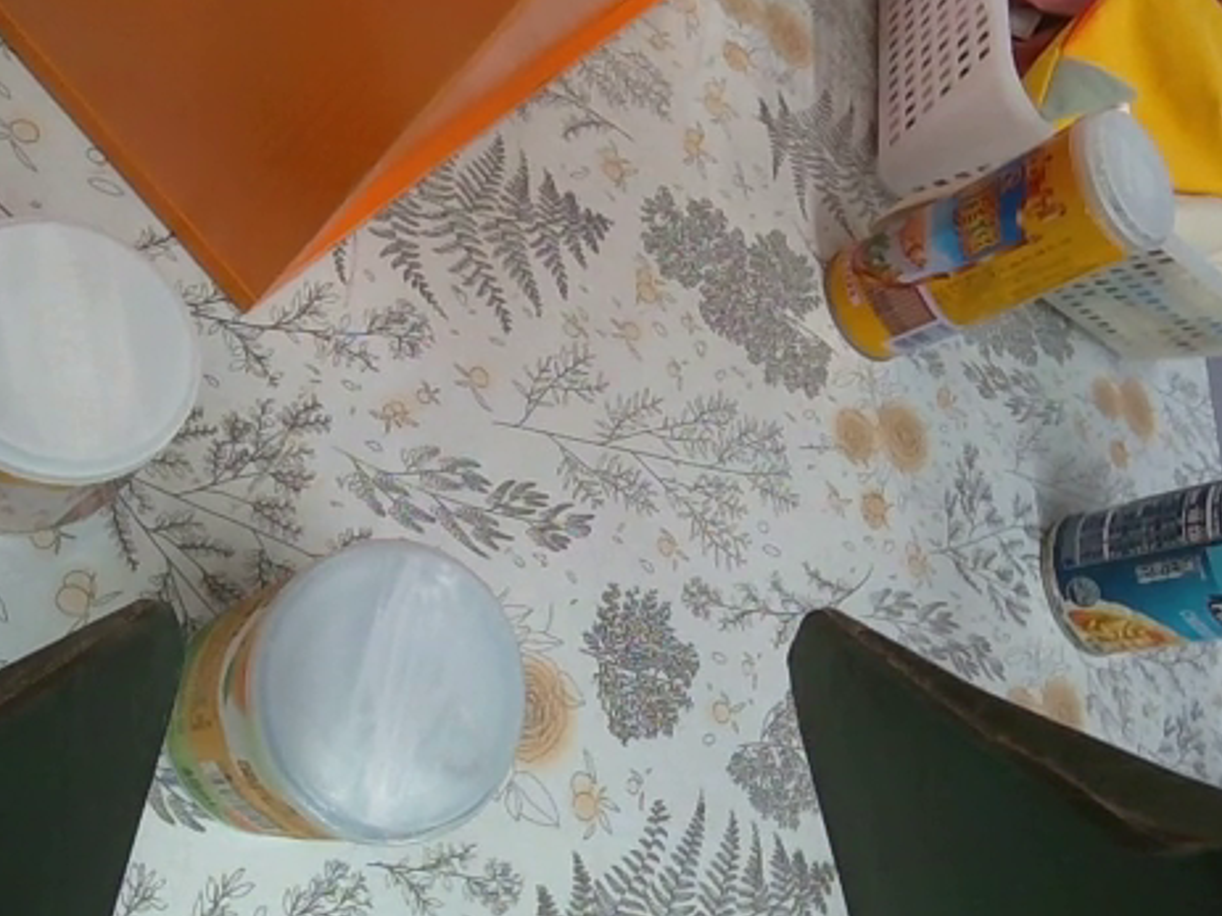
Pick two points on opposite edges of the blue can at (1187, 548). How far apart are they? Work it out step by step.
Real size ≈ 8.0 cm
Edge pixels: (1180, 489), (1199, 641)
Size in pixels = √((1199 - 1180)² + (641 - 489)²) = 153 px
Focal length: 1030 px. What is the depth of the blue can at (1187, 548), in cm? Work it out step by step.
Distance from the camera = focal length × real size / size in pixels = 1030 × 8.0 / 153 = 53.9 cm
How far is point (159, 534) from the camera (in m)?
0.317
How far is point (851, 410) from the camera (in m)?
0.523
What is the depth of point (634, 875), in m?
0.382
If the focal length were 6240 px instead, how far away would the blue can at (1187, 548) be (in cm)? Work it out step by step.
Distance from the camera = focal length × real size / size in pixels = 6240 × 8.0 / 153 = 326.3 cm
